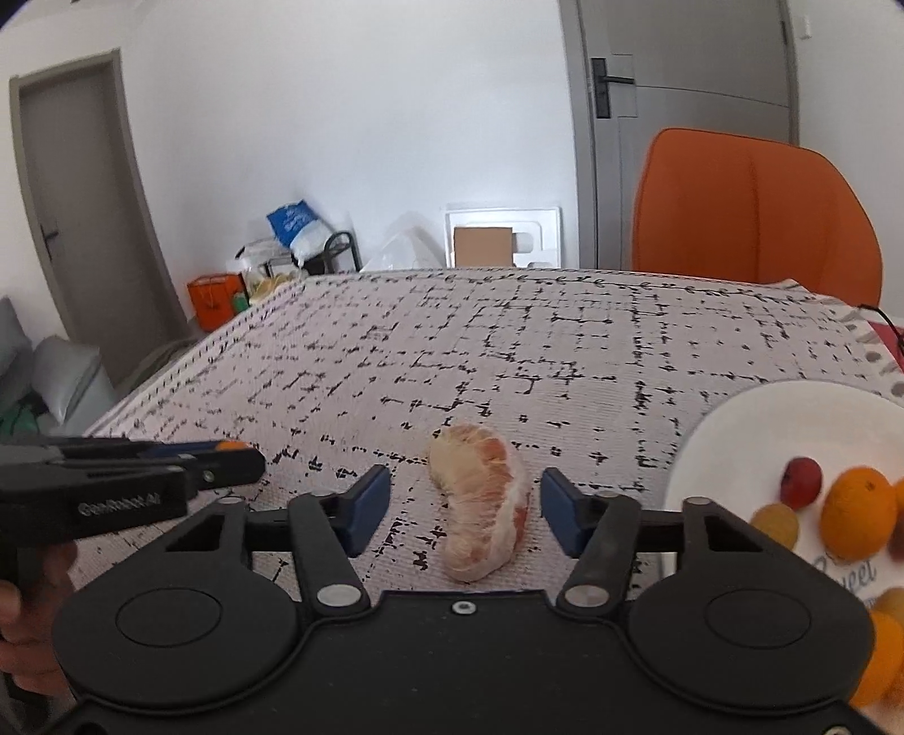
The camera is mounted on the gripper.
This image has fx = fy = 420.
**Question:** If someone looked at this image through the back of the sheet, on which side of the peeled pomelo segment would they see the red fruit at pixel (800, 483), right or left?
**Answer:** left

**Question:** For someone behind the camera facing the same way, is the red fruit at pixel (800, 483) on their left-hand side?
**Answer:** no

**Question:** If someone blew on the white plate at pixel (734, 429) from the side facing away from the middle of the photo, which way would it drift in the image, right or left?
**Answer:** left

**Question:** Ignoring the half of the frame that the part of the white plate at pixel (734, 429) is in, which half remains to look at, right or left?
**Answer:** left

